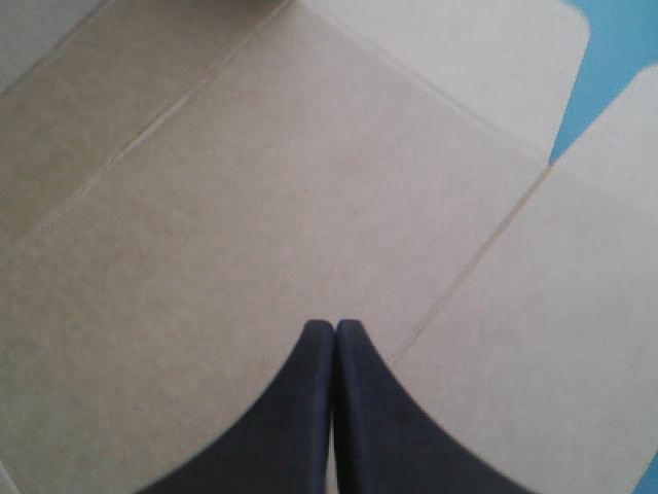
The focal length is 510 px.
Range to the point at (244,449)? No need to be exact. Around 7 centimeters
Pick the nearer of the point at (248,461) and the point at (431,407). The point at (248,461)
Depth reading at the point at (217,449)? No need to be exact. Around 7 centimeters
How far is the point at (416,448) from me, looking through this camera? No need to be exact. Around 7 centimeters
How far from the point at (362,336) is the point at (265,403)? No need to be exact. Around 3 centimeters
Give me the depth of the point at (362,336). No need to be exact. Around 11 centimeters
